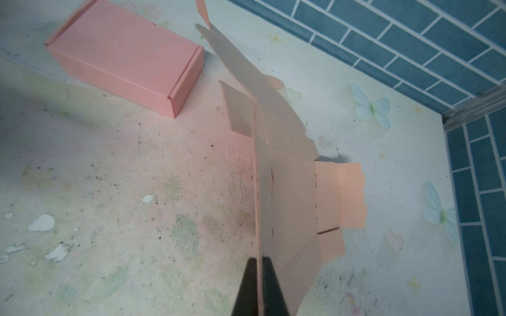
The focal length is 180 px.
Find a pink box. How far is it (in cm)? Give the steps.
Pixel: (120, 53)
Edge pixels: (107, 89), (142, 17)
Size in pixels = √((142 - 107)² + (89 - 17)²) = 80 px
Real size ≈ 10.9 cm
Distance = focal length × real size / size in pixels = 180 × 10.9 / 80 = 24.5 cm
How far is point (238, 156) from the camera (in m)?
0.28
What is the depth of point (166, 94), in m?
0.23
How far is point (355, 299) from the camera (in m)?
0.26
